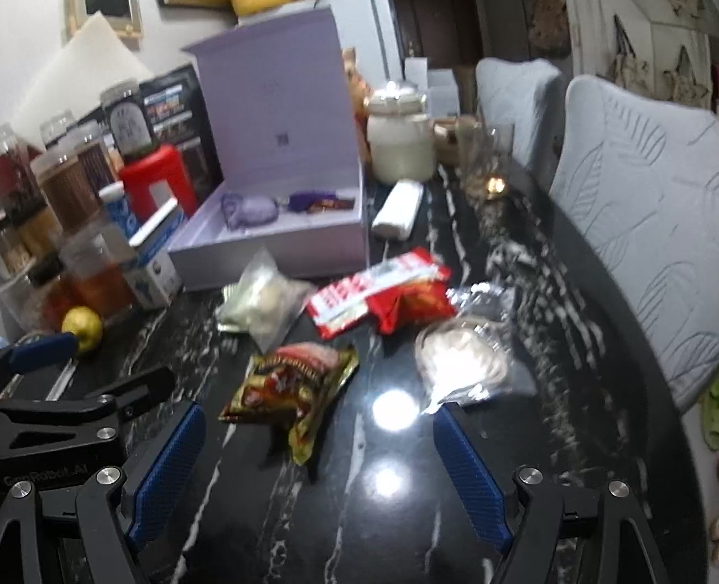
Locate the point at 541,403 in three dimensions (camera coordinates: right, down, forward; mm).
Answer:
(133, 77, 210)

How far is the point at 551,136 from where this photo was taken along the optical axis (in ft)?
1.78

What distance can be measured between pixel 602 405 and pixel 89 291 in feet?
1.69

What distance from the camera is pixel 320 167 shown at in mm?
498

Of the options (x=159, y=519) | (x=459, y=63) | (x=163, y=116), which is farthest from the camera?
(x=459, y=63)

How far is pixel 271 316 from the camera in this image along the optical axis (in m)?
0.28

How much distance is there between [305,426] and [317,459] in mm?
35

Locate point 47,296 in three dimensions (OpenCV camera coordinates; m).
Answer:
(-0.379, -0.001, 0.287)

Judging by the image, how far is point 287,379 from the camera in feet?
0.64

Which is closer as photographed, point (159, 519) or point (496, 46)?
point (159, 519)

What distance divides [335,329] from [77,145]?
1.223ft

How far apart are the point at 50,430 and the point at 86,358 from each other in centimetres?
30.3

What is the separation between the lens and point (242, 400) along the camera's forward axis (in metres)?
0.19

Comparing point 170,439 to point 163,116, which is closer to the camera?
point 170,439

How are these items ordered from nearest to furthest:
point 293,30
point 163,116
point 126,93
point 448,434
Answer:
point 448,434 < point 126,93 < point 293,30 < point 163,116

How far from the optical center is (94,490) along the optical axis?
0.05 m

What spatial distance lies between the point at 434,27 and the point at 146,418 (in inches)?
162.89

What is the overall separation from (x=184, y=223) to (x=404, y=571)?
43.9 centimetres

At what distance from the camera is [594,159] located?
1.258 ft

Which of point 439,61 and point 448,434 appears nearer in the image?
point 448,434

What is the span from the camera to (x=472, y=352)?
0.23 meters

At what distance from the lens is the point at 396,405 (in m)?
0.23

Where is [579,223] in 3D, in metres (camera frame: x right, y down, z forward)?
(0.334, -0.106, 0.429)
